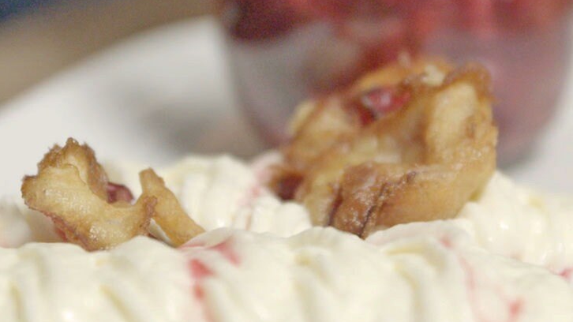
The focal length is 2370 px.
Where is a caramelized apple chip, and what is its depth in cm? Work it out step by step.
Pixel: (391, 147)
Edges: (274, 186), (492, 110)
Span in the image = √((492 - 274)² + (186 - 110)²) = 231 px
Actual span ≈ 4.1 cm
Depth = focal length × actual span / span in the image = 2370 × 4.1 / 231 = 42.1 cm
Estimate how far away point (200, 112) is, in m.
0.55
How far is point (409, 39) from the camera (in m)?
0.47
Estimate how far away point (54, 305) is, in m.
0.37
